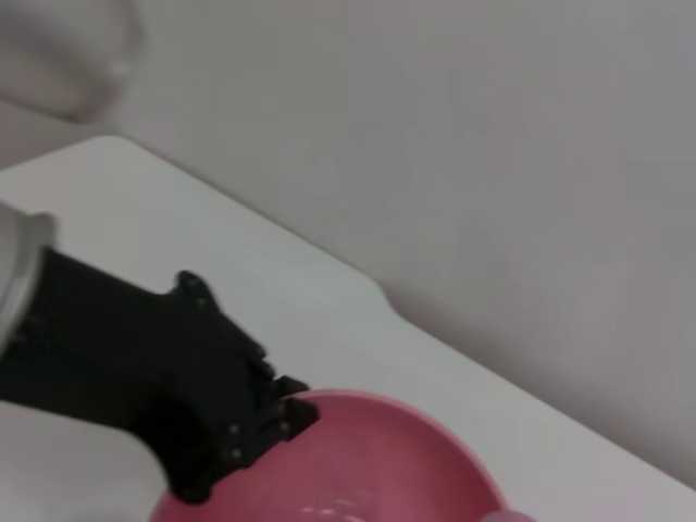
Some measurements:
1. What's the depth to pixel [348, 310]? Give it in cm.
55.5 cm.
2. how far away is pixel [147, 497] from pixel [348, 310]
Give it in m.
0.218 m.
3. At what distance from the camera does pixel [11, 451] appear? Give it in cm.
41.7 cm.
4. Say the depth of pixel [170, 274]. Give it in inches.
22.2 in.
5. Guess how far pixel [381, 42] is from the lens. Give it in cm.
46.7 cm.
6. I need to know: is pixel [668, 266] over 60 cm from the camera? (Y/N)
N.
